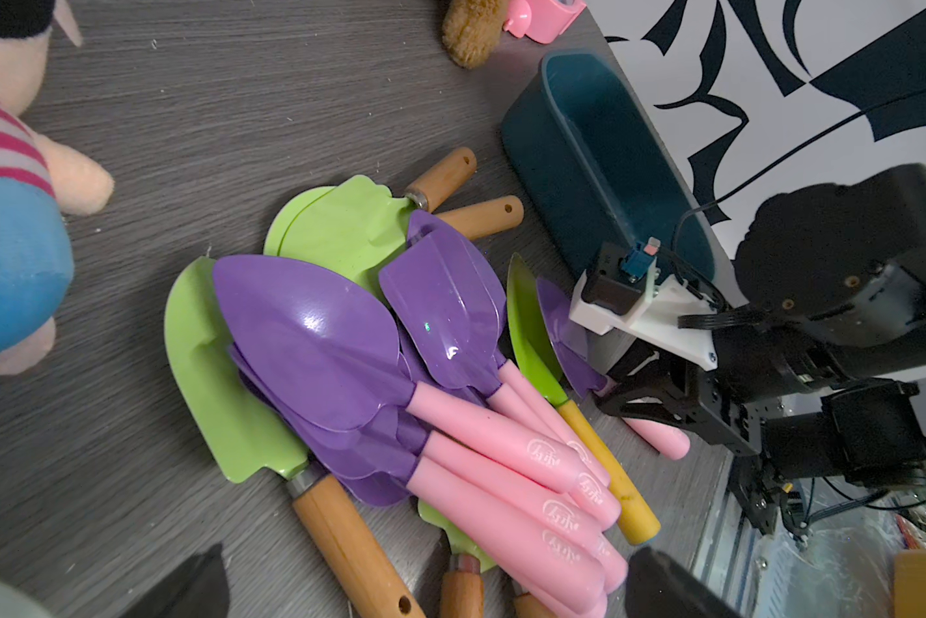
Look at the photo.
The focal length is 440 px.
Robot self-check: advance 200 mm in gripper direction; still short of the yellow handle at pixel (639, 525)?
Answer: No.
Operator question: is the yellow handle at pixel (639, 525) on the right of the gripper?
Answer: Yes.
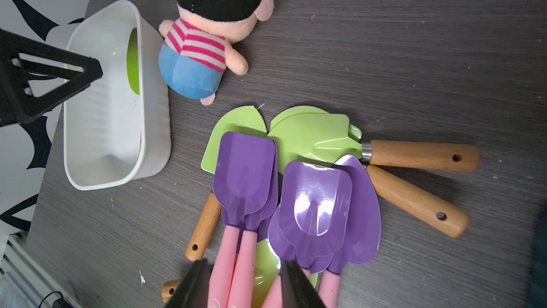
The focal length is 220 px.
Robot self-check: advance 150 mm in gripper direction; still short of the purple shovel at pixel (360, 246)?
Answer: No.
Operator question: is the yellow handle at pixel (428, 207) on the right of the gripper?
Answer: Yes.
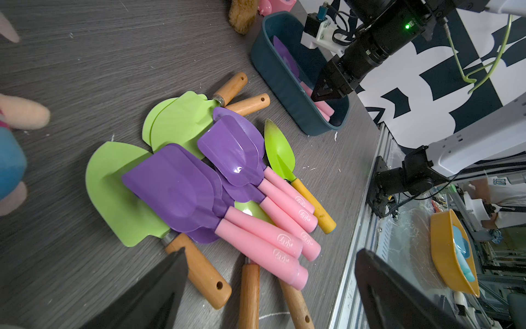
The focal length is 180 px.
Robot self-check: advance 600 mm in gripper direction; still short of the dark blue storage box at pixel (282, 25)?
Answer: No.
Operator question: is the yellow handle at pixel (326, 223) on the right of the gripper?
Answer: Yes.
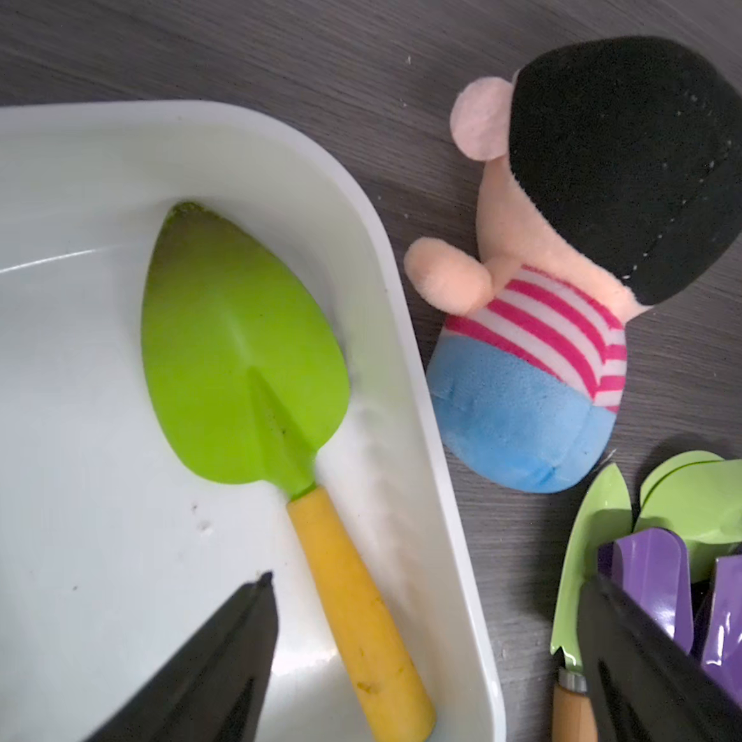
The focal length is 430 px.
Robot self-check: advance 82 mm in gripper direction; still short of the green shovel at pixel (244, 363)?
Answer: No.
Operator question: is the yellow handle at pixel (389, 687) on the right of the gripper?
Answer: No.
